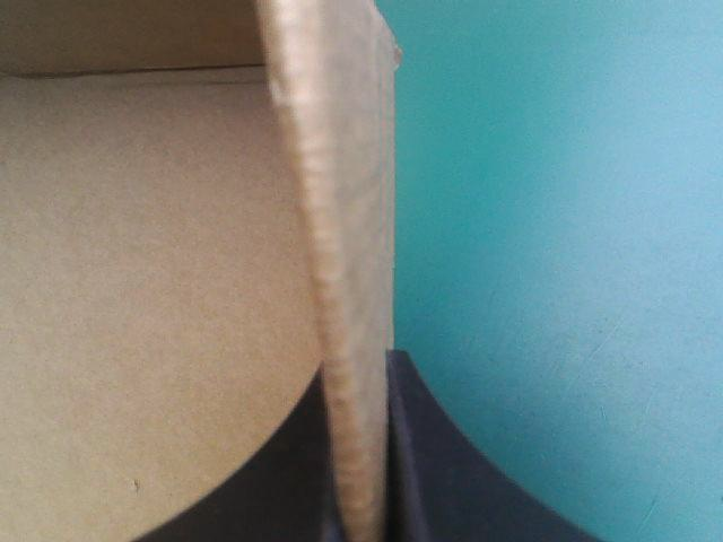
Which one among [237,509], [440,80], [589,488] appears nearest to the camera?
[237,509]

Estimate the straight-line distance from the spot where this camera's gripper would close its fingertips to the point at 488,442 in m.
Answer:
0.30

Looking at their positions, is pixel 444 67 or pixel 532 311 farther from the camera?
pixel 444 67

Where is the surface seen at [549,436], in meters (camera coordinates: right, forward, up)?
(0.126, 0.374, -0.128)

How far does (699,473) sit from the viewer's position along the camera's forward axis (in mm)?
333

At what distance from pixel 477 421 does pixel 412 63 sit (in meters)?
0.34

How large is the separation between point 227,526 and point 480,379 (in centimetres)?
36.6

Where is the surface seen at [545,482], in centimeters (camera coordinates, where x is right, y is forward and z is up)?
(12.0, 36.5, -15.4)

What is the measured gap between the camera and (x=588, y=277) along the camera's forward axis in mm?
401

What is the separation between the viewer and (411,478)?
0.07 meters

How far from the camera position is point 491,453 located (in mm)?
384

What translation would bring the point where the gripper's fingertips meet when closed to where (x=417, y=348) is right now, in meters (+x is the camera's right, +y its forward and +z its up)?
(0.043, 0.311, -0.048)

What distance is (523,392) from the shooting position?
0.39m

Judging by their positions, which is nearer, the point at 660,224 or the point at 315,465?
the point at 315,465

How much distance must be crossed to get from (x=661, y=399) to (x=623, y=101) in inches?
8.89

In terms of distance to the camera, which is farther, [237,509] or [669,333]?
[669,333]

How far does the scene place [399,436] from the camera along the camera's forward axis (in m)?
0.09

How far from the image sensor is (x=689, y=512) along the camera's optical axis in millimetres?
328

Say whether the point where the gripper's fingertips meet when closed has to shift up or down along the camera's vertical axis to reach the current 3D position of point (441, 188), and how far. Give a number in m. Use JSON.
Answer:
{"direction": "up", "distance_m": 0.081}

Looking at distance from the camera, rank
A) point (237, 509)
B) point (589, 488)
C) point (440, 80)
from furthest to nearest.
point (440, 80), point (589, 488), point (237, 509)

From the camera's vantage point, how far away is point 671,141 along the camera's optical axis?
0.41 meters

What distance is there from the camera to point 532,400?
0.39m

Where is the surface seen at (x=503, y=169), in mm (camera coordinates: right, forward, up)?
(118, 460, 62)

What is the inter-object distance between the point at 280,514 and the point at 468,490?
2.4cm

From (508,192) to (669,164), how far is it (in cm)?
11.3

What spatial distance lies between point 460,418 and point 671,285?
0.556 feet

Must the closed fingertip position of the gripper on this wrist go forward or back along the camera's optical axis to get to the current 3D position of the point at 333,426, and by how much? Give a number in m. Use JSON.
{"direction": "back", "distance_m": 0.038}
